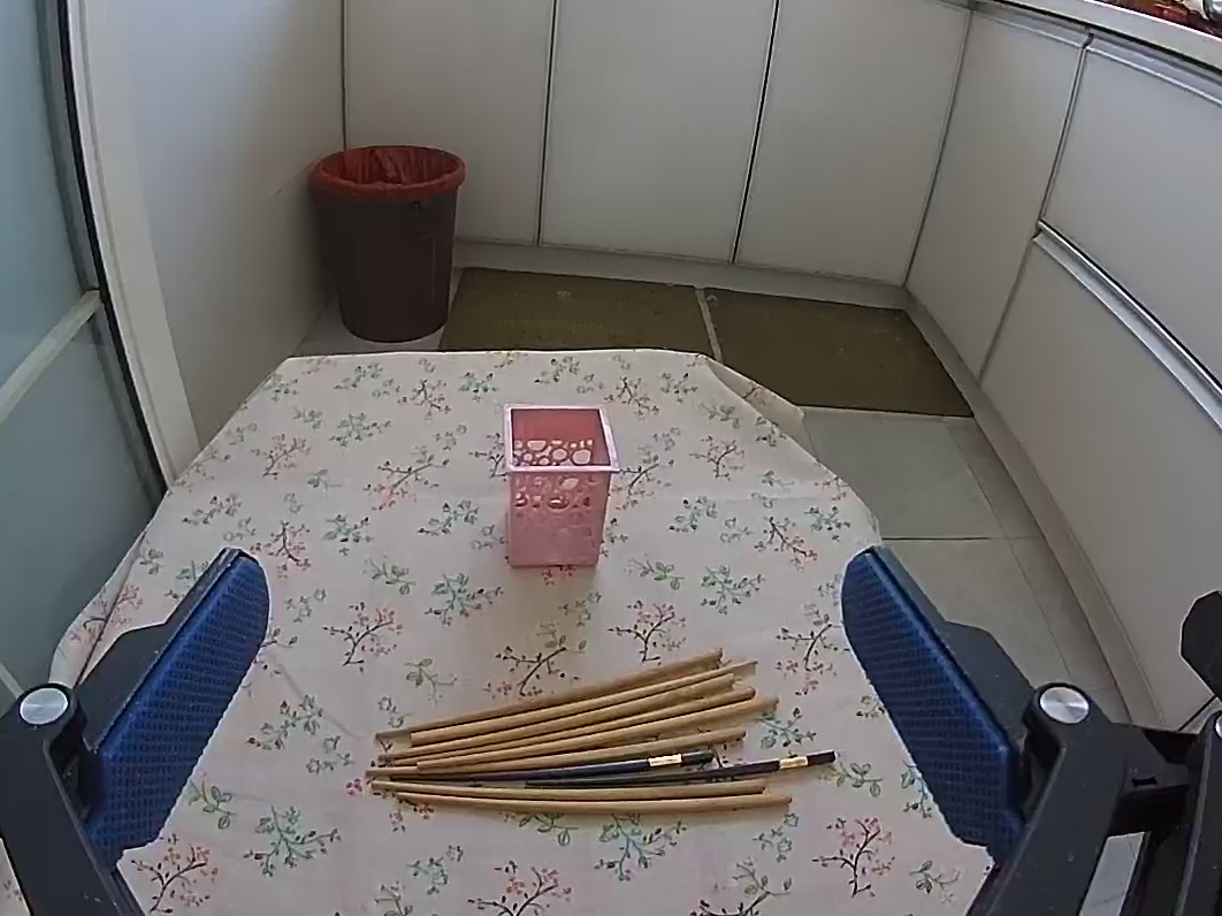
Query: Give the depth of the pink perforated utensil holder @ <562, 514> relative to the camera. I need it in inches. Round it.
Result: ~20 in
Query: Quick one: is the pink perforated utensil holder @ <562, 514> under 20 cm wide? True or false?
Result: true
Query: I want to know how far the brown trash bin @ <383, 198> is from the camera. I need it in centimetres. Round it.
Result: ~109 cm
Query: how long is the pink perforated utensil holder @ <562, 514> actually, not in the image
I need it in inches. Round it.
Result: ~5 in
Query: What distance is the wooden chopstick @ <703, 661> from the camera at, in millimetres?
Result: ~459 mm
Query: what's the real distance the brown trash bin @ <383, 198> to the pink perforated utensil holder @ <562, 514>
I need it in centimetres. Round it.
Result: ~75 cm
